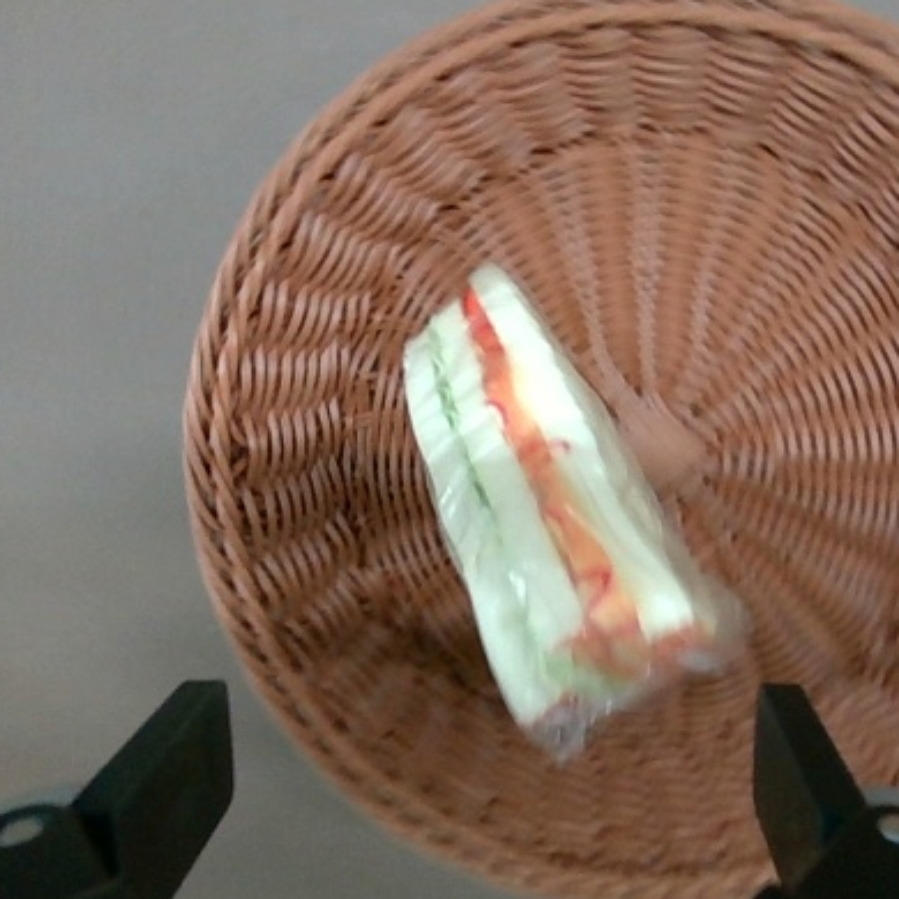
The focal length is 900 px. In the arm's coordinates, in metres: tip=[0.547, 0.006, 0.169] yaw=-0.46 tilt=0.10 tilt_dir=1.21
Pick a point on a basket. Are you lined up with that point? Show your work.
Basket: at (824, 284)
Where the gripper would land: (515, 621)
Error right in the image ≈ 0.101 m
Error up in the image ≈ 0.085 m
Image right, in the arm's axes = (cos(yaw), sin(yaw)) = (cos(-0.46), sin(-0.46)) = (0.896, -0.444)
Image up, in the arm's axes = (-sin(yaw), cos(yaw)) = (0.444, 0.896)
Move = error right * image right + error up * image up = 0.101 * (0.896, -0.444) + 0.085 * (0.444, 0.896) = (0.128, 0.031) m
Target = tip + move = (0.547, 0.006) + (0.128, 0.031) = (0.675, 0.037) m
Length of the move = sqrt(0.128^2 + 0.031^2) = 0.132 m
Lined up (within 0.02 m)? 0.132 >= 0.02, so no
